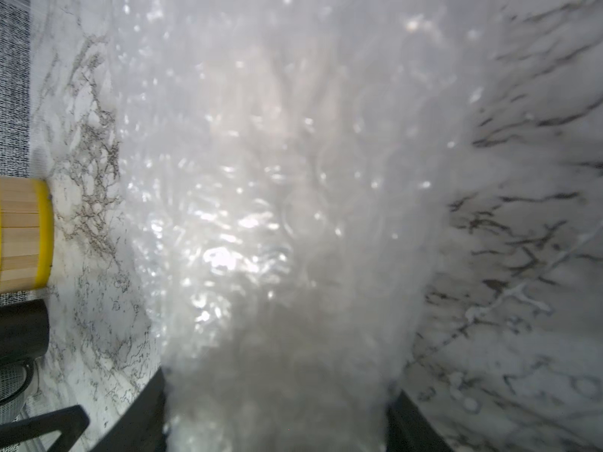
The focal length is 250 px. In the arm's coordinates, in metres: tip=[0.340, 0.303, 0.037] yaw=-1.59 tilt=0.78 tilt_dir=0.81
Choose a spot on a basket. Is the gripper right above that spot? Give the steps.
Basket: at (19, 235)
Going straight down, the gripper lands at: (309, 338)
Offset right in the image ≈ -0.414 m
Offset up in the image ≈ 0.035 m
Image right, in the arm's axes = (cos(yaw), sin(yaw)) = (cos(-1.59), sin(-1.59)) = (-0.019, -1.000)
Image up, in the arm's axes = (-sin(yaw), cos(yaw)) = (1.000, -0.019)
Move = offset right × image right + offset up × image up = -0.414 × (-0.019, -1.000) + 0.035 × (1.000, -0.019) = (0.043, 0.413) m
New position = tip + move = (0.340, 0.303) + (0.043, 0.413) = (0.383, 0.716) m
Distance to move = √(0.043² + 0.413²) = 0.415 m
Lined up (within 0.02 m)? 0.415 ≥ 0.02, so no
